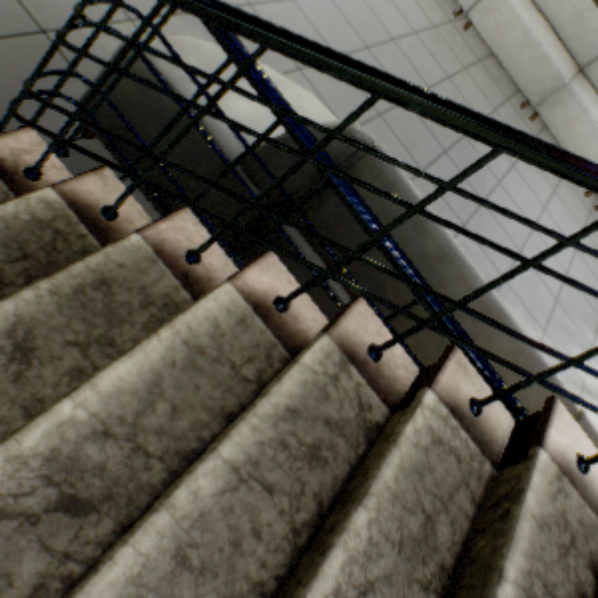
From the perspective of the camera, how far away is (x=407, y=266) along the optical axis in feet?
6.87

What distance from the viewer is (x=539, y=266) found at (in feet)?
5.05

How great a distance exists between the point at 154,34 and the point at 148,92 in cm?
26

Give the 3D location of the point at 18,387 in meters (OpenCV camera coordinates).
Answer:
(-0.64, 0.20, 1.71)

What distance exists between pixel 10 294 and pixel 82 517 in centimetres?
76

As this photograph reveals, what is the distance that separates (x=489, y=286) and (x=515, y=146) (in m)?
0.40

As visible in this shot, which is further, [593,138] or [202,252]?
[593,138]

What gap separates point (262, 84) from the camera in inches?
80.6

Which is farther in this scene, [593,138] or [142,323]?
[593,138]

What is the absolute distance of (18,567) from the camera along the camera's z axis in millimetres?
1396

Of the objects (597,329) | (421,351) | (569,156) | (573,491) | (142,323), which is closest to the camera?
(569,156)

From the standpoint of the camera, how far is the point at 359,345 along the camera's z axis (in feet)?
6.39

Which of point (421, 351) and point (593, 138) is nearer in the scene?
point (421, 351)

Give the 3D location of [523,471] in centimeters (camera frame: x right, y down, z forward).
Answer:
(59, 45, 163)

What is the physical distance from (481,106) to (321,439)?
15.8ft

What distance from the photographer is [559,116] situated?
6.14 meters

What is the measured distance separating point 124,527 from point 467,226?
3.52m

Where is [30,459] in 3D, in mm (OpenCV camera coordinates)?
(-522, 315, 1484)

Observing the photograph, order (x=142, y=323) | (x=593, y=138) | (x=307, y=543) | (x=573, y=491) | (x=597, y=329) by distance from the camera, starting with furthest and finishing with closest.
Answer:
(x=593, y=138) > (x=597, y=329) > (x=142, y=323) > (x=573, y=491) > (x=307, y=543)

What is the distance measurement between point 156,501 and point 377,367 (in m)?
0.76

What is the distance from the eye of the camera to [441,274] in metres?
2.16

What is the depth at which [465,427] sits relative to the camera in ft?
5.92

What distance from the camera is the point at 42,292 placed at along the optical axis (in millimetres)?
1842
